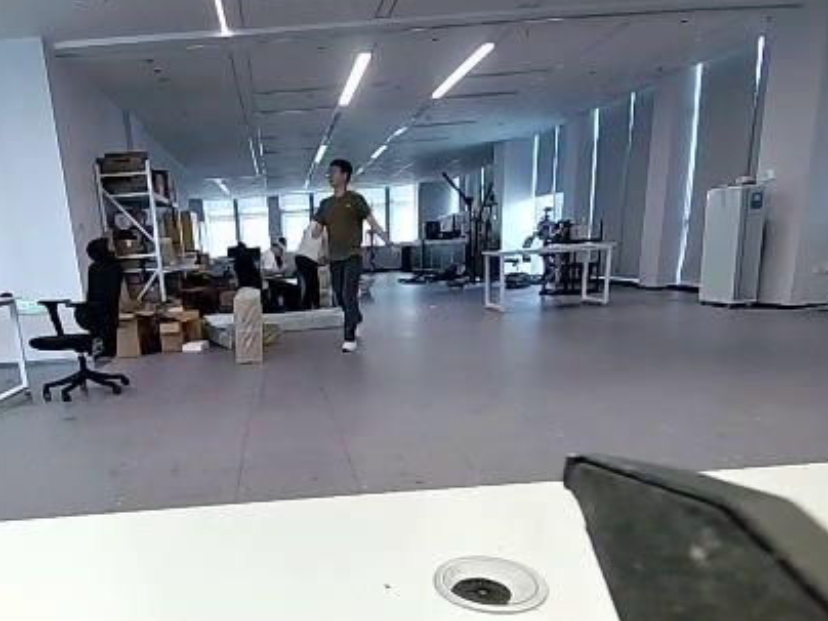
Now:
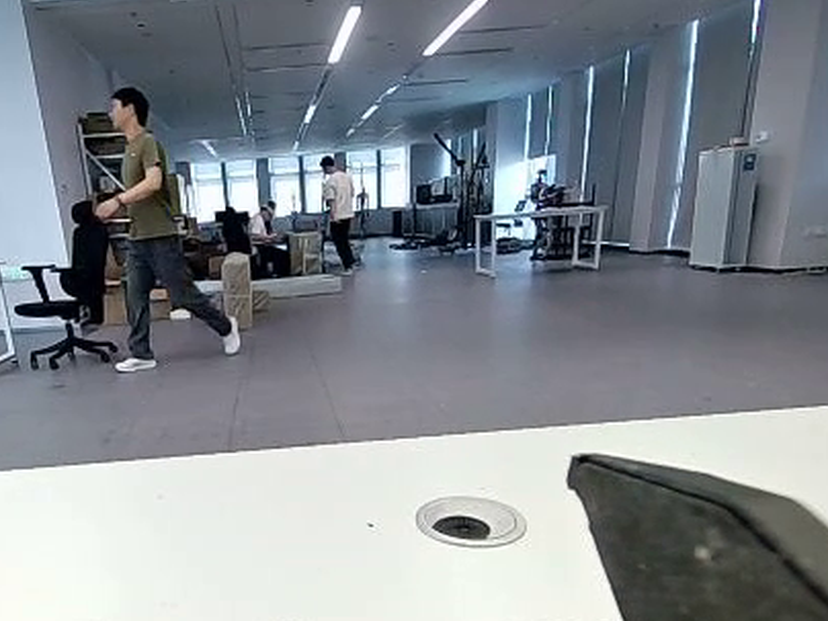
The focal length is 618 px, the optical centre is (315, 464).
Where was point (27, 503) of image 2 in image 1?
[41, 556]
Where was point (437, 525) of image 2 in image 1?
[456, 588]
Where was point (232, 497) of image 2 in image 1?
[246, 551]
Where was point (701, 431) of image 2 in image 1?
hidden
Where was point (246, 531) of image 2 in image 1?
[261, 591]
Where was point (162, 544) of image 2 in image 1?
[176, 603]
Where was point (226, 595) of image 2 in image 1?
out of view
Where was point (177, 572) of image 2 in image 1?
out of view
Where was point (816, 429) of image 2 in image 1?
out of view
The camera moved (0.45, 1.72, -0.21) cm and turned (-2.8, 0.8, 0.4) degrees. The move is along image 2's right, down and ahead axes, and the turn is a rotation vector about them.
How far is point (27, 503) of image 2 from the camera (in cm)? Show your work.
In image 1: (41, 556)
Lens distortion: small
With the camera's turn undone = (41, 556) rotated by (2.8, -0.8, -0.4) degrees = (33, 528)
Disparity in y = 528 - 503 = 25 px
Pixels from centre = 528 - 464 = 64 px
Depth = (focal length × move down - pixels from centre × move ahead) / disparity = (618 × 1.72 - 64 × (-0.21)) / 25 = (1062.96 - (-13.44)) / 25 = 1076.4 / 25 = 43.1 cm
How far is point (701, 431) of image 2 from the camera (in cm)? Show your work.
In image 1: hidden, so can't triangulate
Estimated depth ≈ 49.4 cm
